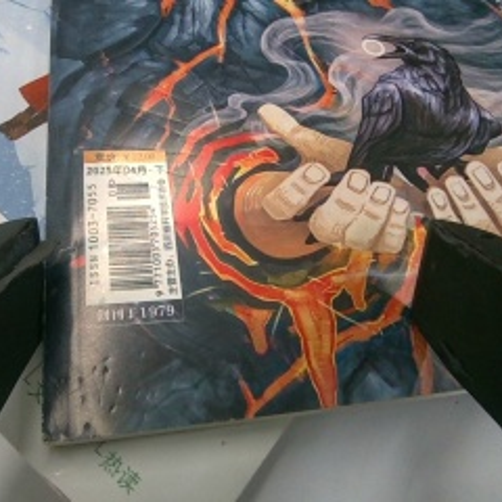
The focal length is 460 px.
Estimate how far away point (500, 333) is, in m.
0.072
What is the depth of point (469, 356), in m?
0.080
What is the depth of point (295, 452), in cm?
10.9
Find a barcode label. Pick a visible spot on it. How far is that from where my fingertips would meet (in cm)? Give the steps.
Where the fingertips would meet: pixel (242, 258), depth ≈ 11.2 cm
Barcode label: pixel (132, 239), depth ≈ 9.4 cm
Ahead = object depth - fingertip depth = 9.4 - 11.2 = -1.8 cm
Right of the fingertips ≈ -2.4 cm
Down from the fingertips ≈ -0.4 cm
Total distance = sqrt(ahead^2 + right^2 + down^2) = sqrt((-1.8)^2 + (-2.4)^2 + (-0.4)^2) = 3.0 cm
